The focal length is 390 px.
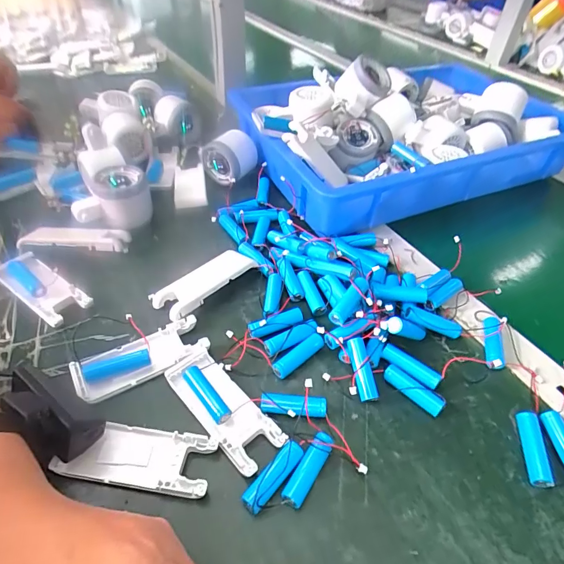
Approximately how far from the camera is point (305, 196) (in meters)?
0.432

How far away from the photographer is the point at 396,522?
10.07 inches

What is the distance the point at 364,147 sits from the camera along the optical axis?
0.497m

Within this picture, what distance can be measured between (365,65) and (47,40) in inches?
28.21

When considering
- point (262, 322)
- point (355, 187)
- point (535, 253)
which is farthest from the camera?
point (535, 253)

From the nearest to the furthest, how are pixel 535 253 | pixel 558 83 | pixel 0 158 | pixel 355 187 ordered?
pixel 355 187 → pixel 0 158 → pixel 535 253 → pixel 558 83

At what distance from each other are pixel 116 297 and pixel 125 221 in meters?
0.102

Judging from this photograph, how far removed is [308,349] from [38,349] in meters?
0.229

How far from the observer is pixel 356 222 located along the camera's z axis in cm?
43.7

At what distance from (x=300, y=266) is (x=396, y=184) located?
5.16 inches

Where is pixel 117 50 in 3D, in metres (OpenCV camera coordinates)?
(-0.341, -0.480, 0.810)

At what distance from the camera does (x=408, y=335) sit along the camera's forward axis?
0.347 meters

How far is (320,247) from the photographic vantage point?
0.403 m

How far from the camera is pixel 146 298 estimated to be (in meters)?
0.379

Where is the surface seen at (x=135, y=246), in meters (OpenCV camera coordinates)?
(-0.164, -0.040, 0.436)

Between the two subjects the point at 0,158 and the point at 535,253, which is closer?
the point at 0,158

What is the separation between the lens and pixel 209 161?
1.656 ft

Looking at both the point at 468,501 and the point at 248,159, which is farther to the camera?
the point at 248,159

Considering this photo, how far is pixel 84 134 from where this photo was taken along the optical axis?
0.462m

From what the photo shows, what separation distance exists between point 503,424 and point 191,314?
0.272 m

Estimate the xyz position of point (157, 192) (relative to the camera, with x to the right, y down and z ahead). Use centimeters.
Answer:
(-15.6, -11.3, 49.0)

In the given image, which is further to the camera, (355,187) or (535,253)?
(535,253)

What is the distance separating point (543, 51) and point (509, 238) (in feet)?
1.785
